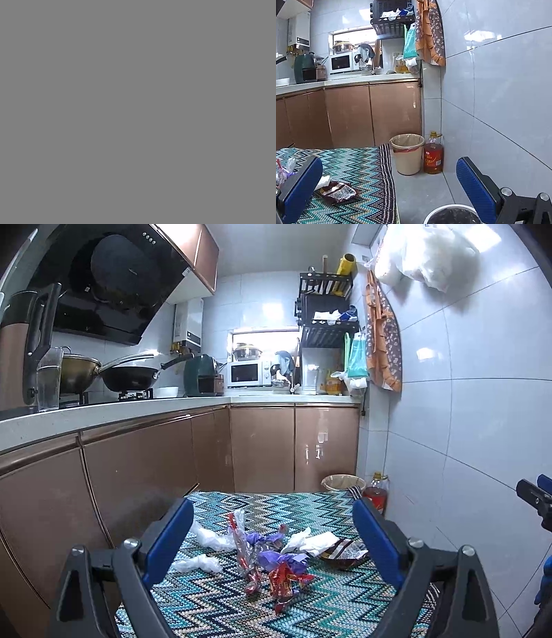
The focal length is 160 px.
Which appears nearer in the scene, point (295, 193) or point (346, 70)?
point (295, 193)

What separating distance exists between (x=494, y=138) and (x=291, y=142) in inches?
44.30

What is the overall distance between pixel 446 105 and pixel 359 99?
0.78 meters

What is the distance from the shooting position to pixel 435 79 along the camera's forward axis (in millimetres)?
1234

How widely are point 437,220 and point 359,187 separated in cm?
38.0

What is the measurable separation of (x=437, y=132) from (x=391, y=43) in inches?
48.69

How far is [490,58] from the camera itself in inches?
19.64

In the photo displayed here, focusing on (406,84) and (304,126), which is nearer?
(304,126)

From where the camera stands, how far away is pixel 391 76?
1.38 metres

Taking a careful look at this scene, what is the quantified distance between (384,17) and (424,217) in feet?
5.15

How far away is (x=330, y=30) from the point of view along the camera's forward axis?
174.2 centimetres

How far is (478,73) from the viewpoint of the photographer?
2.002 ft

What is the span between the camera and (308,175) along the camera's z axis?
7.9 cm

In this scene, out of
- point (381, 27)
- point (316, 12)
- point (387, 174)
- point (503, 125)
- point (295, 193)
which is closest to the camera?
point (295, 193)

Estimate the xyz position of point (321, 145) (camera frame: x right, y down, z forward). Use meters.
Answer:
(-0.815, 0.303, 1.222)

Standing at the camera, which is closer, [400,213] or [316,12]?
[400,213]

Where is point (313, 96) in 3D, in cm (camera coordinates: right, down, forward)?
(-83.0, -13.8, 113.7)

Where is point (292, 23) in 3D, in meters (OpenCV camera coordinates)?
(-1.380, -1.071, 1.244)

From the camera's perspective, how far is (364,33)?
1.87 metres

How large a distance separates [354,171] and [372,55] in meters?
1.43

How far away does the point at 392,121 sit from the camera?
57.81 inches

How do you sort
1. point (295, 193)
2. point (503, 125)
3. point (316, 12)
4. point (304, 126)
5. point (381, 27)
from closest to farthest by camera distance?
point (295, 193) < point (503, 125) < point (304, 126) < point (381, 27) < point (316, 12)

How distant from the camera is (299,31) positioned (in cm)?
134.9
